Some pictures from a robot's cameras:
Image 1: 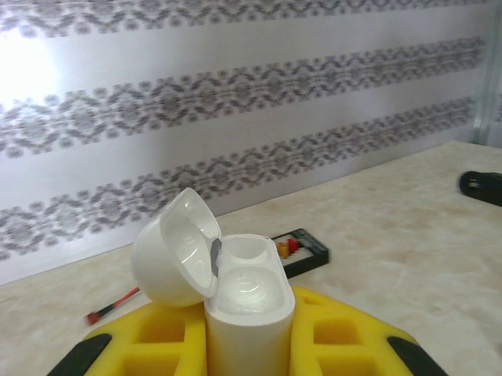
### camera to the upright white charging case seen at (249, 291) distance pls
~3 in

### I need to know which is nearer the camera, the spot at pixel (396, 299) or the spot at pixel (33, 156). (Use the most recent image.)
the spot at pixel (396, 299)

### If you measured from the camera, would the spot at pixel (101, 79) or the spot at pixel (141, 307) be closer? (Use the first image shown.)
the spot at pixel (141, 307)

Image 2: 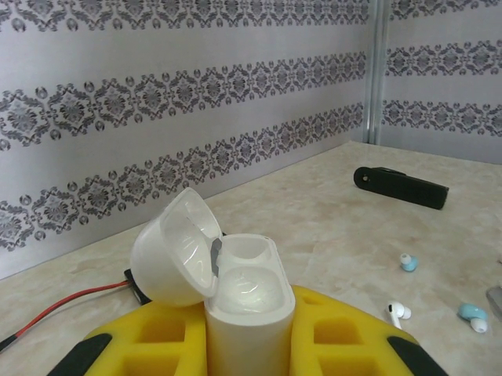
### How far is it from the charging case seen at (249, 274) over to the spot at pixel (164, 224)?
~1 in

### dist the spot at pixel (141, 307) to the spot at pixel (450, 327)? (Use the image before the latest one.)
~12 in

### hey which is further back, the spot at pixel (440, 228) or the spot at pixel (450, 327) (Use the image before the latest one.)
the spot at pixel (440, 228)

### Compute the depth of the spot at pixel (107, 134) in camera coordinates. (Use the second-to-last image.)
~17 in

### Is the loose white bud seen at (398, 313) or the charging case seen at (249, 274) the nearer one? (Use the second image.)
the charging case

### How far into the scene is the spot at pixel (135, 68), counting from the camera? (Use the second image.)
~18 in

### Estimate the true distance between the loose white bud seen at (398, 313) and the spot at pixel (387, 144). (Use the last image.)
~28 in

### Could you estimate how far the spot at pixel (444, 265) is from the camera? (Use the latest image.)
~14 in

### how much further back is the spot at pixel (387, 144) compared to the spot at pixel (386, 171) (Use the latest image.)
~14 in

